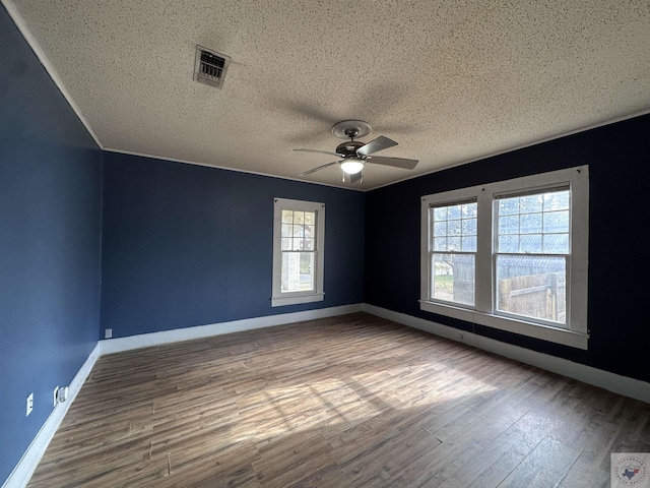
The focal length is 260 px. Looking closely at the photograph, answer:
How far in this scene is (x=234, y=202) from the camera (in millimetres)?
4195

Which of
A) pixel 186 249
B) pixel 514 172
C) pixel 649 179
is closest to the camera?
pixel 649 179

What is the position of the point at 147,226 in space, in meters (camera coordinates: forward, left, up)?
(3.57, 2.43, 0.24)

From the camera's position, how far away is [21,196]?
4.81 feet

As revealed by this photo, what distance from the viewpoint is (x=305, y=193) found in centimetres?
486

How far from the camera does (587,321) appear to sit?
2.67 m

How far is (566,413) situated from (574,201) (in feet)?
6.74

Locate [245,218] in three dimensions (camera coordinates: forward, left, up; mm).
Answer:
(4289, 1315, 427)

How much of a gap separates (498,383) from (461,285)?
1.50m

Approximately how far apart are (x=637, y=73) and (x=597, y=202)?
126cm

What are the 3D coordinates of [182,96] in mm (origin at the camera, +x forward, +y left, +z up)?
(2113, 1160, 1201)

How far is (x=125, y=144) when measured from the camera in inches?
126

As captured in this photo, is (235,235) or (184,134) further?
(235,235)

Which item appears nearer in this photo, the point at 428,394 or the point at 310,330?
the point at 428,394

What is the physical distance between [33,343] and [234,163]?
9.65ft

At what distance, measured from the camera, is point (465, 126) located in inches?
103

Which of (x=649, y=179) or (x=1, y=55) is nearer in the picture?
(x=1, y=55)

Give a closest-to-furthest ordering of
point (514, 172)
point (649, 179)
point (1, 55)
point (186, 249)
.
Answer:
point (1, 55), point (649, 179), point (514, 172), point (186, 249)

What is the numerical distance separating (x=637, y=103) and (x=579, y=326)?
6.96ft

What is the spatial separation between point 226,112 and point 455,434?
322 centimetres

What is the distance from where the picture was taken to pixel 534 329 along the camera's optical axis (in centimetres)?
301

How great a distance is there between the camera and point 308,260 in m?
4.98

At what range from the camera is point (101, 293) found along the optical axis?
10.8ft
